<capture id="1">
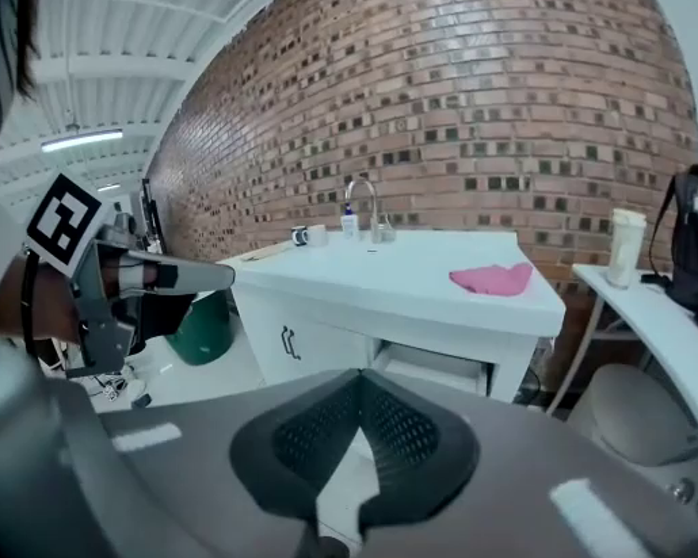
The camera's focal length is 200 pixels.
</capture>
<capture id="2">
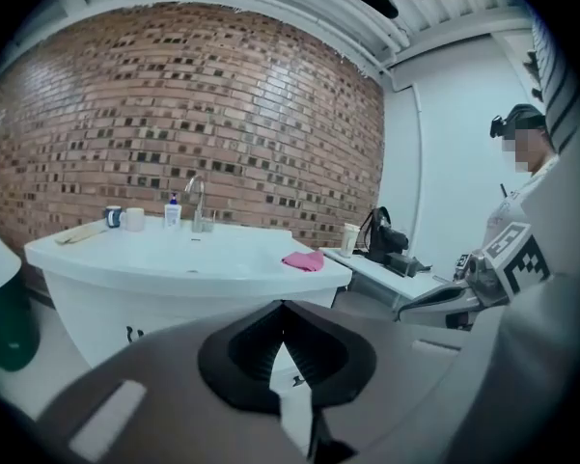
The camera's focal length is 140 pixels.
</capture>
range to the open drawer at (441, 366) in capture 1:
47.8 cm
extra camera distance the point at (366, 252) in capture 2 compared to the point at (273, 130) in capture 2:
19.9 cm
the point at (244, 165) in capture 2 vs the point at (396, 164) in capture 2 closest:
The point at (244, 165) in capture 2
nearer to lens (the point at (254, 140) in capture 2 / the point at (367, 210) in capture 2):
The point at (254, 140) in capture 2
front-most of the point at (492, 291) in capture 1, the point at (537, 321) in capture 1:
The point at (537, 321) in capture 1
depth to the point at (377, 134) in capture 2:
110.5 cm
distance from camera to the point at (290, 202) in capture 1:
107.4 cm
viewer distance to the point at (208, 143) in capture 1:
135.1 cm
